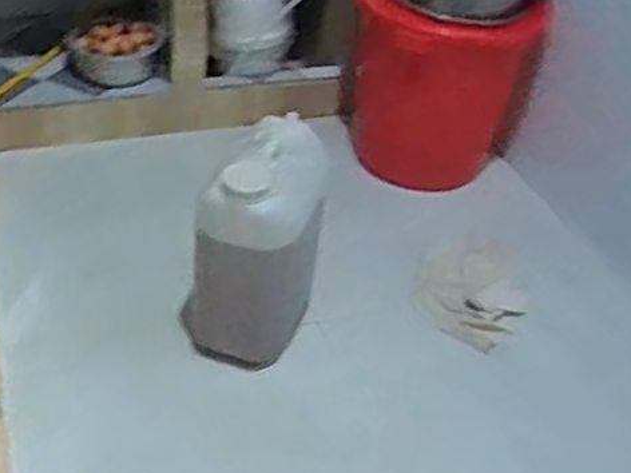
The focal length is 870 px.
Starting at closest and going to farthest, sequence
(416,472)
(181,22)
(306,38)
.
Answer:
1. (416,472)
2. (181,22)
3. (306,38)

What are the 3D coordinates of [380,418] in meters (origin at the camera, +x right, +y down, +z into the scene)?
(0.139, 0.393, 1.889)

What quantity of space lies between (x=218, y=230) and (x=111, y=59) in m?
0.851

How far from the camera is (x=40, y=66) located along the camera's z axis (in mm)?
2337

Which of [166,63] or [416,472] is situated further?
[166,63]

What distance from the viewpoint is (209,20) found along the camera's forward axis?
2346 mm

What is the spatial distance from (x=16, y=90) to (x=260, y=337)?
107.3cm

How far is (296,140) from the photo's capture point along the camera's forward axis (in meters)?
1.755

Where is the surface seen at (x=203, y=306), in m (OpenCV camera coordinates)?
(-0.233, 0.147, 1.815)

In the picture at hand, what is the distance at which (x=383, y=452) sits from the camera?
6.126 feet

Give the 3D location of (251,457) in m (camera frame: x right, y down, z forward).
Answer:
(-0.139, 0.485, 1.905)

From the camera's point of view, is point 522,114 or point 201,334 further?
point 522,114

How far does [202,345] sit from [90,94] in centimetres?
87.7

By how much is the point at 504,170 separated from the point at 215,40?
861 millimetres

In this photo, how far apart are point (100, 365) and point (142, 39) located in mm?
892

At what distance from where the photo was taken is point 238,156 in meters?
1.660

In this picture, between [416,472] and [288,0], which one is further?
[288,0]

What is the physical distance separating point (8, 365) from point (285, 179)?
72.7 cm

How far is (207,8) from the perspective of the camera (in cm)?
231.3

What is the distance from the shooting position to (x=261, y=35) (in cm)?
247.9

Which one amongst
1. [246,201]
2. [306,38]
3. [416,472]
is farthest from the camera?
[306,38]

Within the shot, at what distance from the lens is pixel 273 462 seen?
1.899 m

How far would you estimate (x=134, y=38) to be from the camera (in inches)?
89.93
